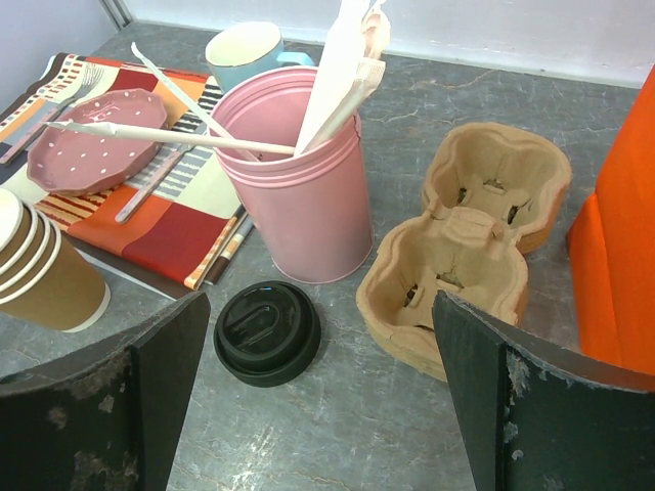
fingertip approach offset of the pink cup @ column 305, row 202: 0.12 meters
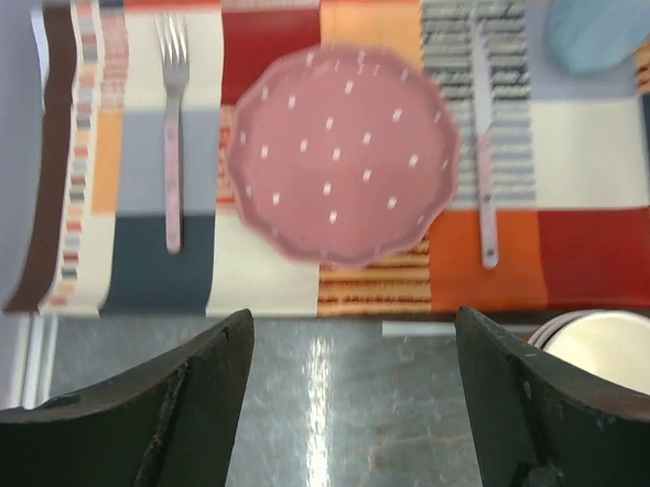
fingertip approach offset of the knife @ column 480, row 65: 0.30 meters
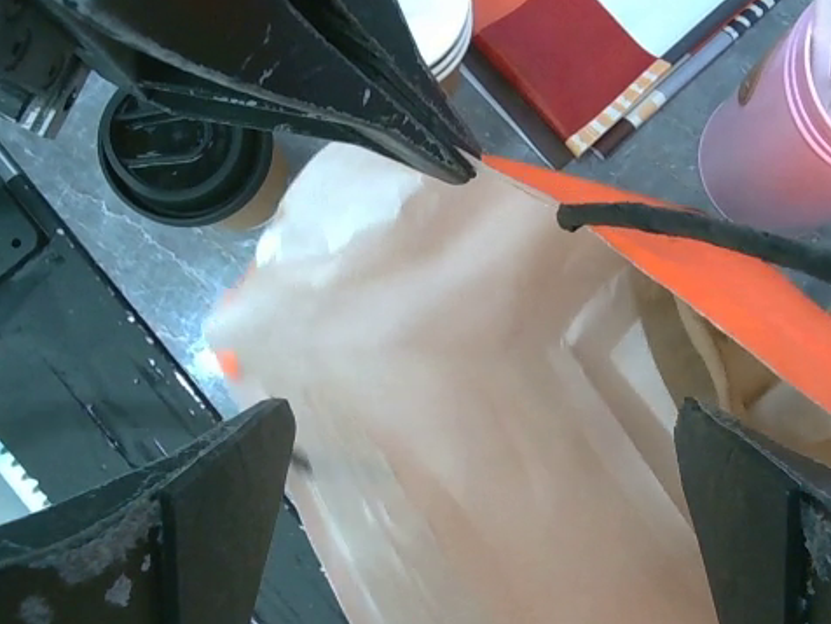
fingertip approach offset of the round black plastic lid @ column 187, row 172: 0.20 meters
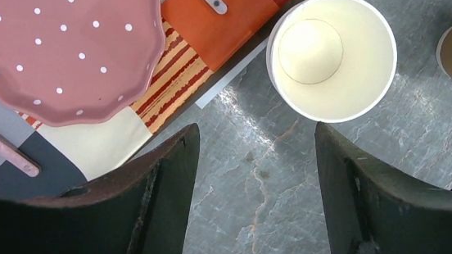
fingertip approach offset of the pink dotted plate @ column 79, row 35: 0.16 meters
